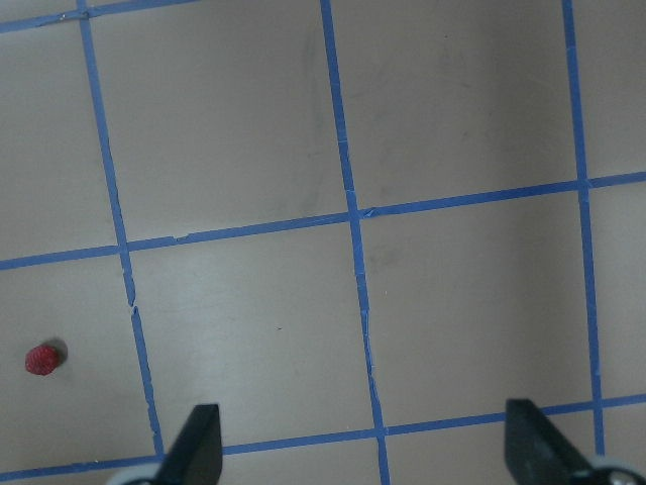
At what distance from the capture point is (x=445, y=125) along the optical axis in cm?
47.4

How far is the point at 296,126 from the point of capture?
1.558 ft

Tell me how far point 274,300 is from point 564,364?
1.046ft

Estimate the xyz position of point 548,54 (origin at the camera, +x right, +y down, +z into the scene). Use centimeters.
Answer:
(22.3, -18.9, 46.5)

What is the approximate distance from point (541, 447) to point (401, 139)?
39.0cm

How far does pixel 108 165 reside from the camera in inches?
18.92

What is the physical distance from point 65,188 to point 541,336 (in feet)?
1.717

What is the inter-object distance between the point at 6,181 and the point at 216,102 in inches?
9.22

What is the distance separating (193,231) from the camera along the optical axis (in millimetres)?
488

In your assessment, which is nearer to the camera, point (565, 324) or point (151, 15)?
point (151, 15)

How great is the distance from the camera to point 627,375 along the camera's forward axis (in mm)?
502

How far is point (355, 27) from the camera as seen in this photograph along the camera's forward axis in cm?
46.3

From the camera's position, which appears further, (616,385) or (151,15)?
(616,385)

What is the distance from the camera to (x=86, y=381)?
1.665 ft

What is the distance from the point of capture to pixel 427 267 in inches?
19.31

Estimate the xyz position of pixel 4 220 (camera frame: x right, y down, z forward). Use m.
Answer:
(-0.335, -0.025, 0.488)

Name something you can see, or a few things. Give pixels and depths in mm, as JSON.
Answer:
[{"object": "strawberry", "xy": [41, 359], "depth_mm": 481}]

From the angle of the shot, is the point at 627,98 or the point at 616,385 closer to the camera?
the point at 627,98
